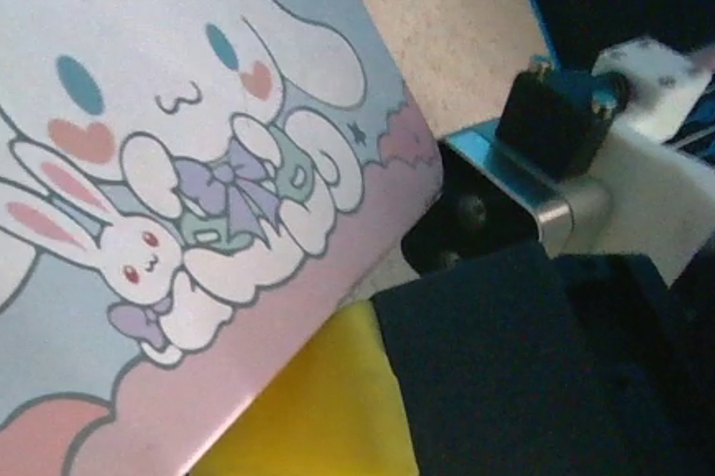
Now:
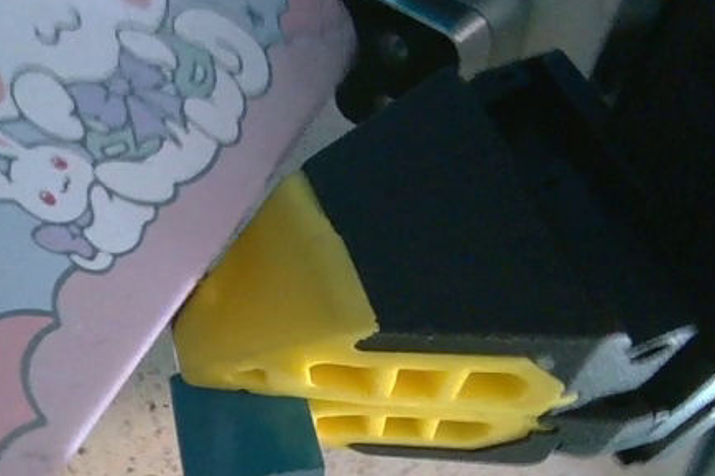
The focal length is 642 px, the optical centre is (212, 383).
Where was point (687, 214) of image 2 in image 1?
out of view
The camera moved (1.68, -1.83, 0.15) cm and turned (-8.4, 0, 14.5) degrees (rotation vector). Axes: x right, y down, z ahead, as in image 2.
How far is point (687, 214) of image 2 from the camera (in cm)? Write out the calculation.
Match in image 1: out of view, so can't triangulate
Depth: about 9.3 cm
